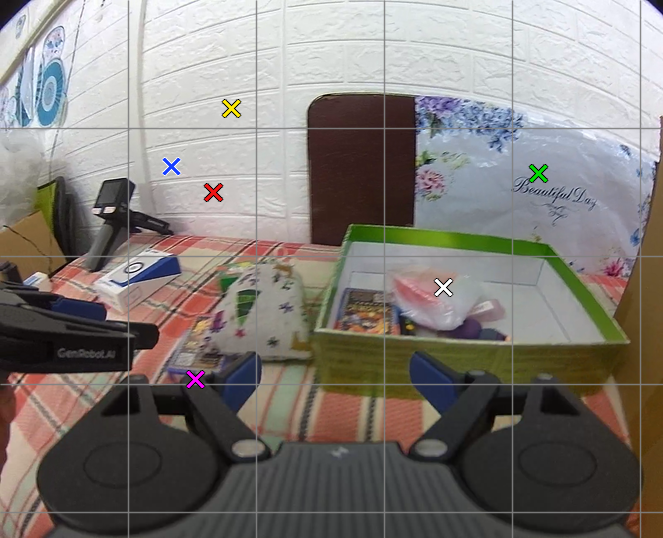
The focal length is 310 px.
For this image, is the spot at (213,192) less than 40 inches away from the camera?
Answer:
Yes
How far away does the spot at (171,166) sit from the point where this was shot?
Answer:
20.3 inches
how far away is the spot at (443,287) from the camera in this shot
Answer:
11.3 inches
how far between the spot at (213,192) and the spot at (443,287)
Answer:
17.8 inches
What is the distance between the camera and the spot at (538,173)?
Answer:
14.8 inches
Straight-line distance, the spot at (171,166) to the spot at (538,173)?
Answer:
25.9 inches
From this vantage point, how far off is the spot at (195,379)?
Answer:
3.3 inches
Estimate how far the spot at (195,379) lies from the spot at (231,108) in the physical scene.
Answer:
20.1 inches
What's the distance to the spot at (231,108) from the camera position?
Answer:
17.4 inches
